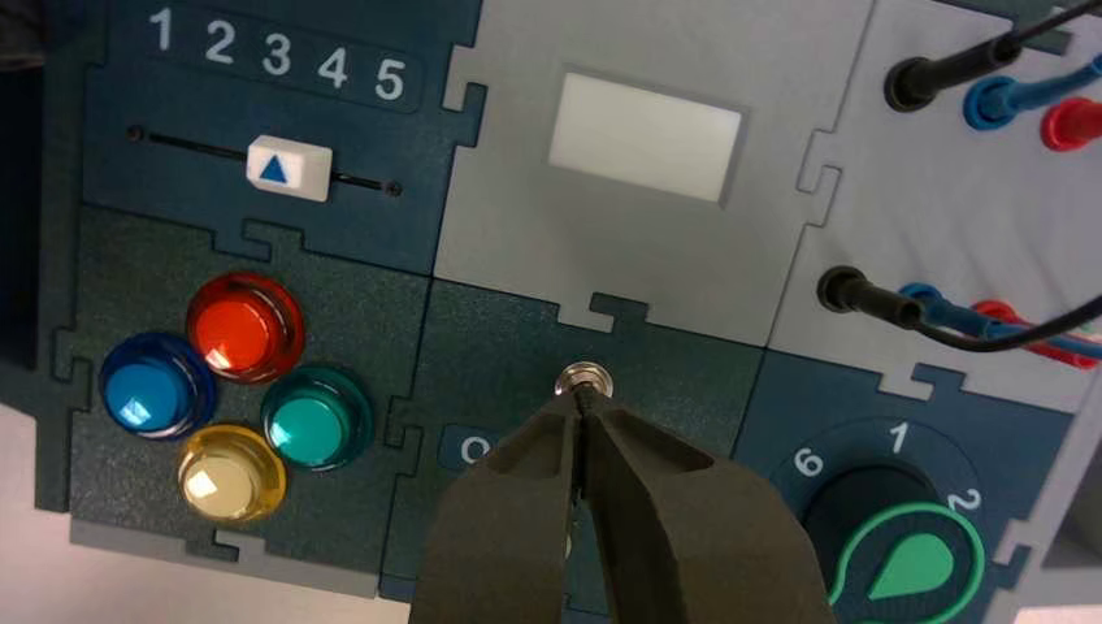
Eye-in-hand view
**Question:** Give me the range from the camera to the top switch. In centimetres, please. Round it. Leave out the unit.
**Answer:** 14

